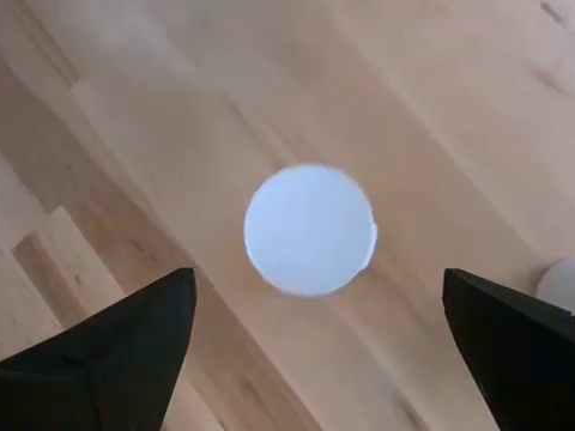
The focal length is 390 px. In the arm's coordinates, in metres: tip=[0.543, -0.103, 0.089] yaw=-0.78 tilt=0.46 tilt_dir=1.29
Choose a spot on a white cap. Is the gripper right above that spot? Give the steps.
White cap: at (309, 225)
Where the gripper would land: (332, 275)
Gap right in the image ≈ -0.007 m
Gap up in the image ≈ 0.017 m
Image right, in the arm's axes = (cos(yaw), sin(yaw)) = (cos(-0.78), sin(-0.78)) = (0.711, -0.703)
Image up, in the arm's axes = (-sin(yaw), cos(yaw)) = (0.703, 0.711)
Move = gap right × image right + gap up × image up = -0.007 × (0.711, -0.703) + 0.017 × (0.703, 0.711) = (0.007, 0.017) m
New position = tip + move = (0.543, -0.103) + (0.007, 0.017) = (0.550, -0.086) m
Distance to move = √(0.007² + 0.017²) = 0.018 m
Lined up (within 0.02 m)? 0.018 < 0.02, so yes
